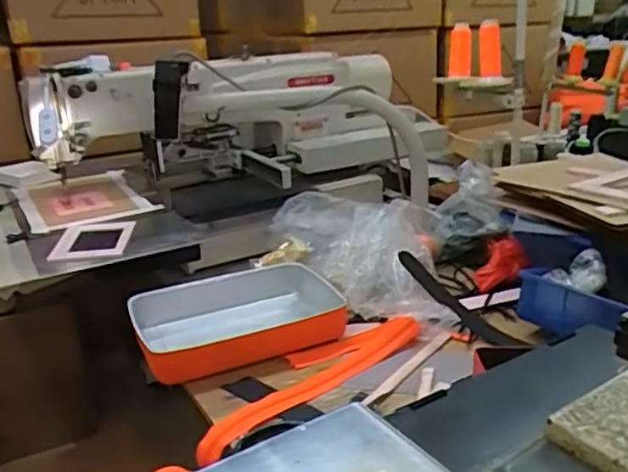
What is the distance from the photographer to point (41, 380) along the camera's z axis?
1.571m

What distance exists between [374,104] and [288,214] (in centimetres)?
25.2

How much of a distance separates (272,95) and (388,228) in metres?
0.288

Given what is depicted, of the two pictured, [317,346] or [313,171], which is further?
[313,171]

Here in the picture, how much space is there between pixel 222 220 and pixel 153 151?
0.695 ft

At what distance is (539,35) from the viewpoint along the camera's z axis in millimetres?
1908

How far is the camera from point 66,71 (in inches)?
40.86

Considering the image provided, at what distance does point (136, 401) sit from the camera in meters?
1.612

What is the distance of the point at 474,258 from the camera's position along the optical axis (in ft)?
3.346

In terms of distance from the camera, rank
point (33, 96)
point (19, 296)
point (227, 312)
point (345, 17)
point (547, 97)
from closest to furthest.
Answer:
point (227, 312)
point (33, 96)
point (19, 296)
point (547, 97)
point (345, 17)

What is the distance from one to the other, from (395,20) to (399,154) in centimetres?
141.8

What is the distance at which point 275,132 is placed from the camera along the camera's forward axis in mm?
1335

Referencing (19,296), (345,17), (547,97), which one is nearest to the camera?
(19,296)

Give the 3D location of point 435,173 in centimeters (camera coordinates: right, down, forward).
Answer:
(40.2, -20.6, 204.1)

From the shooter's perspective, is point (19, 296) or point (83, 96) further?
point (19, 296)

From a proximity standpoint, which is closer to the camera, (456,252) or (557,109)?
(456,252)

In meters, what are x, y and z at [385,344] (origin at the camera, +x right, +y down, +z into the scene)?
(0.091, 0.137, 0.785)

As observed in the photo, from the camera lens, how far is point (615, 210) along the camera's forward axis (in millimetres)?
779

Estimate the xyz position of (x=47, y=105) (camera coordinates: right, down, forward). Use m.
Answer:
(-0.445, -0.218, 1.033)

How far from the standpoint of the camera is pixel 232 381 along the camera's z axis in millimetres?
743

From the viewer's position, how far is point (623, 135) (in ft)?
4.917

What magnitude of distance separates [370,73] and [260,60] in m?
0.306

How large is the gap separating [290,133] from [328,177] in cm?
12.7
